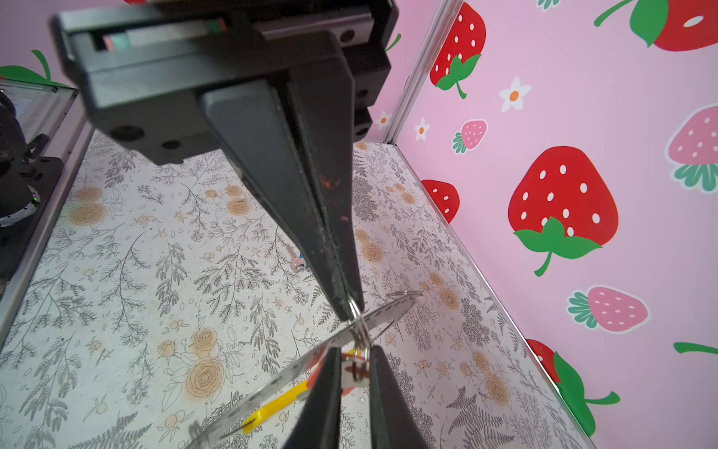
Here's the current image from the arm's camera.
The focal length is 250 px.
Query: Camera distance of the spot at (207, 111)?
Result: 2.7 in
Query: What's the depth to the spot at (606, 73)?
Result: 15.6 in
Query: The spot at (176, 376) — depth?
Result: 11.4 in
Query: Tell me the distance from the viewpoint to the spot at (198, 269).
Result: 14.6 in
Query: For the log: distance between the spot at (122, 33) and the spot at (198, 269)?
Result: 14.5 in
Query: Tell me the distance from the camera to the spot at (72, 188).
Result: 15.3 in
